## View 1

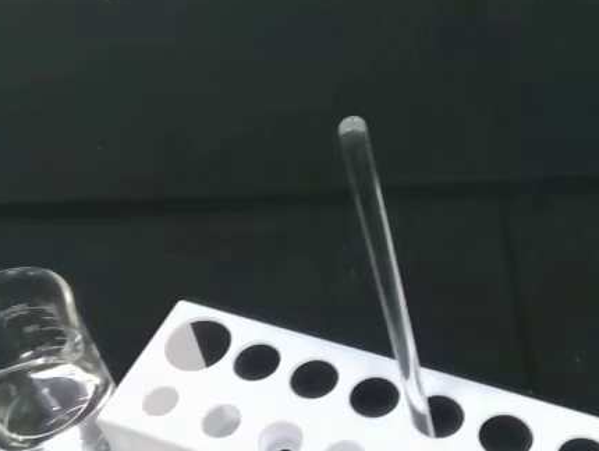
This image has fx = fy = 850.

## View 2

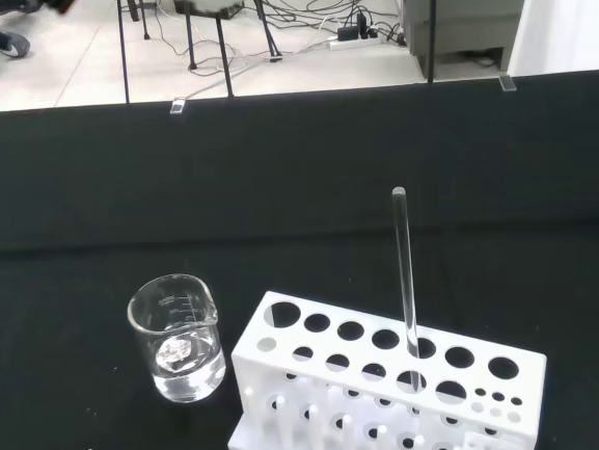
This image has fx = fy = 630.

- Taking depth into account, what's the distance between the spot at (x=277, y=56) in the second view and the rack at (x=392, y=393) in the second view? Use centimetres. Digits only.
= 251
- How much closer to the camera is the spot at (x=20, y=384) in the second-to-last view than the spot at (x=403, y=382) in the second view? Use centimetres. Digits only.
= 8
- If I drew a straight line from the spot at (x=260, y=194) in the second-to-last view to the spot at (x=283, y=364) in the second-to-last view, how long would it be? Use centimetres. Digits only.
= 23
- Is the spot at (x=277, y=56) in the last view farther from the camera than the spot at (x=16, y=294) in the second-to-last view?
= Yes
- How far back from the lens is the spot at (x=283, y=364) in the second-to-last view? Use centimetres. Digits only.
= 38
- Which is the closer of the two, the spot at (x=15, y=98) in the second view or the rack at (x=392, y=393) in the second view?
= rack at (x=392, y=393) in the second view
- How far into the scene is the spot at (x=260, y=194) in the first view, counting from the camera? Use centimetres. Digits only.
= 59
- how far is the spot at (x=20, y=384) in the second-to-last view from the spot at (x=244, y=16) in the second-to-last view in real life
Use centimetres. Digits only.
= 46
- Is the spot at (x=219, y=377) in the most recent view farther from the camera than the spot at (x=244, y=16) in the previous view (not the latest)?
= No
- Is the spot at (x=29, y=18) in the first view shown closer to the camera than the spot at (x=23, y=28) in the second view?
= Yes
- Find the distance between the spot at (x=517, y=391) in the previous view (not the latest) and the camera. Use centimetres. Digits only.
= 45
